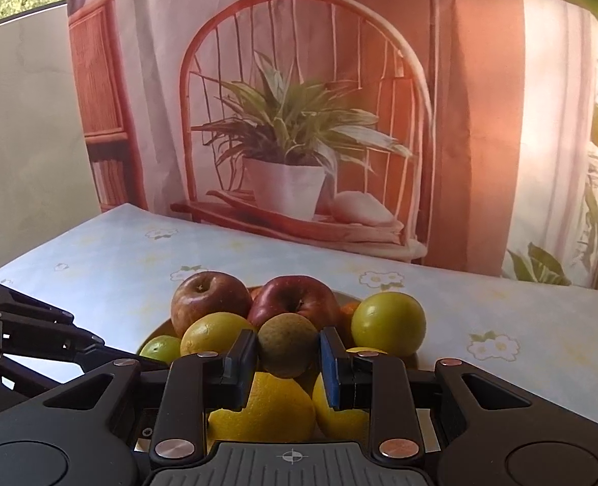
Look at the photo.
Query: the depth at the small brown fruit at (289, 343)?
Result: 13.0 cm
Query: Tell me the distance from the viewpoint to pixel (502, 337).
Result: 27.6 cm
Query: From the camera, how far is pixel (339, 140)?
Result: 48.8 cm
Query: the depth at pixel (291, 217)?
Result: 57.4 cm
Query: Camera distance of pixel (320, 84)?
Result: 46.3 cm
